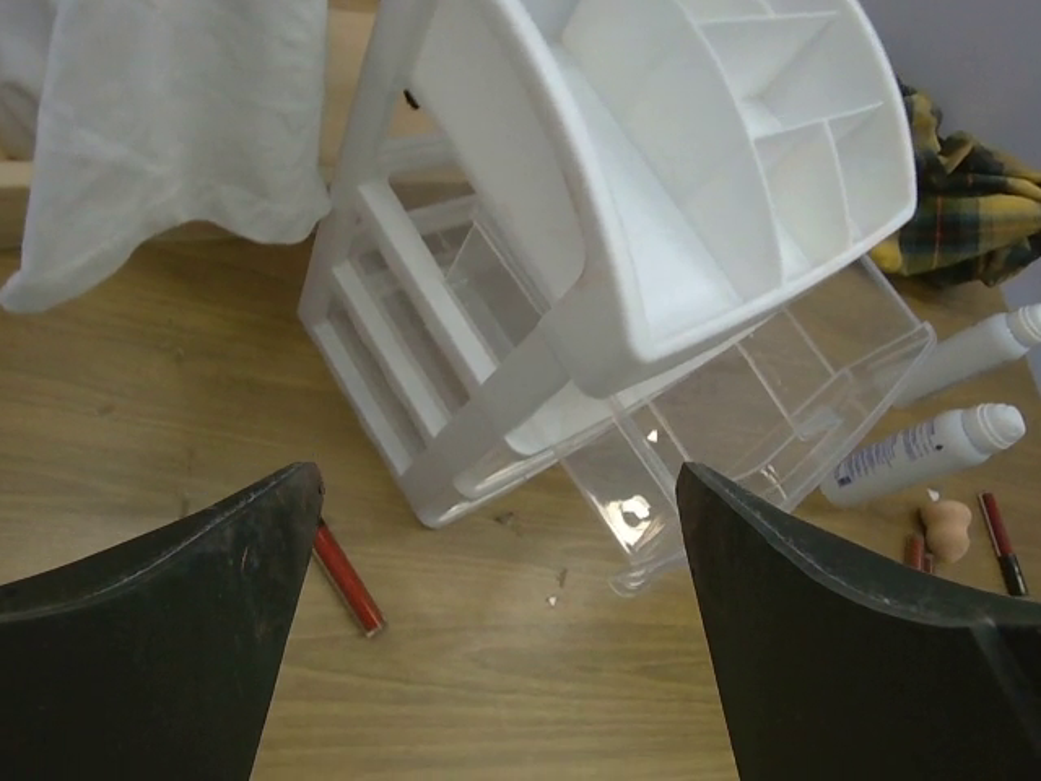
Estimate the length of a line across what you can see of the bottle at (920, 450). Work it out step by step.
Actual size ≈ 4.1 cm
Edges: (912, 426), (930, 478)
Apparent size = √((930 − 912)² + (478 − 426)²) = 55 px
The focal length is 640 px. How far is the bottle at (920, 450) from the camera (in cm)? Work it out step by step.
Distance = focal length × actual size ÷ apparent size = 640 × 4.1 ÷ 55 = 47.7 cm
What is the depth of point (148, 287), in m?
0.375
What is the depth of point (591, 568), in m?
0.424
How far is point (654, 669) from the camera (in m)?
0.414
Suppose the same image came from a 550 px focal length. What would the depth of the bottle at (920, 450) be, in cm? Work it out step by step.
Distance = focal length × actual size ÷ apparent size = 550 × 4.1 ÷ 55 = 41.0 cm
